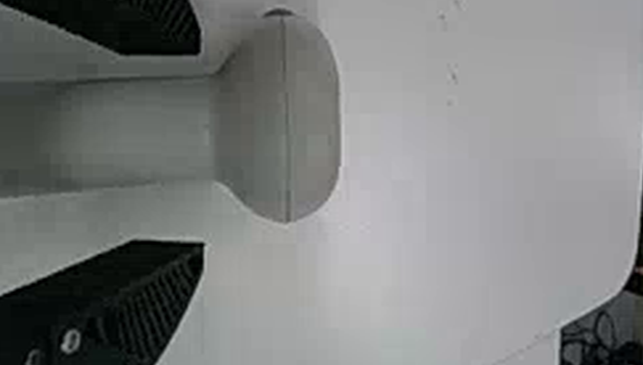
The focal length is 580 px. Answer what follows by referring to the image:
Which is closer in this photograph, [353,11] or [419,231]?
[353,11]

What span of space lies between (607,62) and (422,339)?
226mm

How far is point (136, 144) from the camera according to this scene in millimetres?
158

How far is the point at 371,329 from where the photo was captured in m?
0.29

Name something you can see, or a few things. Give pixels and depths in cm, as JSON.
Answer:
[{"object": "scanner", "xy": [287, 120], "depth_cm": 17.1}]

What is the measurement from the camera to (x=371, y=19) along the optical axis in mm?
257

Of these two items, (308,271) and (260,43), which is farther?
(308,271)

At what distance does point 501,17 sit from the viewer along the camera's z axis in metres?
0.30

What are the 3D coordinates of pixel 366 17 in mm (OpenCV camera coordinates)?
(21, -75, 256)

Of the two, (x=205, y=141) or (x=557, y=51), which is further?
(x=557, y=51)

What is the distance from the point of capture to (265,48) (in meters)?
0.17

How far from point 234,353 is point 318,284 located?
46 millimetres

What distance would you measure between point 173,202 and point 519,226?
0.711 feet

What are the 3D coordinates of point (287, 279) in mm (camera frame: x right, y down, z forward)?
(-14, 42, 260)

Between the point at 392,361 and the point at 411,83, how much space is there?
0.478 feet

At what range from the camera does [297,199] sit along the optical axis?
17.8cm

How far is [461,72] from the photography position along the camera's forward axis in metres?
0.29

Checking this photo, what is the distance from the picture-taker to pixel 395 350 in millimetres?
306
